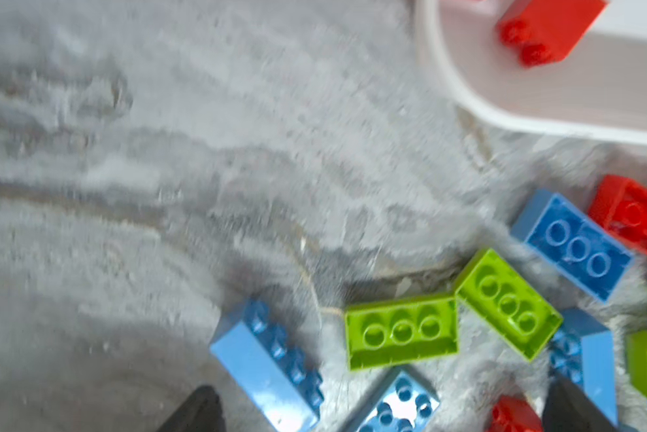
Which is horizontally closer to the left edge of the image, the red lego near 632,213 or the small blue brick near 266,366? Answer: The small blue brick
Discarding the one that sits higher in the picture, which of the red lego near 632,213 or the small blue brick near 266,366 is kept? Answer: The small blue brick
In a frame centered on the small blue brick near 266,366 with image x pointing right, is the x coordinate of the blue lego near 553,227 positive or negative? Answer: Positive
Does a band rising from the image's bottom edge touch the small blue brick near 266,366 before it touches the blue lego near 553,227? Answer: Yes
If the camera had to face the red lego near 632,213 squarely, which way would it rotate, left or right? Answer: Right
